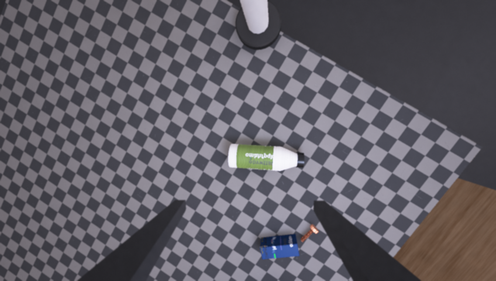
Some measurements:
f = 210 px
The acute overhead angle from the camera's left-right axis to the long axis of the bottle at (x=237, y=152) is 2 degrees.
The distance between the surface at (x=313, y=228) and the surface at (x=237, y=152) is 22.4 cm.
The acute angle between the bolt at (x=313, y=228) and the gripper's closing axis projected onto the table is 49 degrees.
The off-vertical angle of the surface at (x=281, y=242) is 1 degree.
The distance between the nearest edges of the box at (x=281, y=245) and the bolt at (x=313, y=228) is 0.8 cm.
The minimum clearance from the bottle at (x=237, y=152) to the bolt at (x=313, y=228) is 12.8 cm.
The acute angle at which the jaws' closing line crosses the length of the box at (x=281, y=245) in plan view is 11 degrees.
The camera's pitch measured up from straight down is 10 degrees.
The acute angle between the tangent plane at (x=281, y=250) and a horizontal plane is 0 degrees.
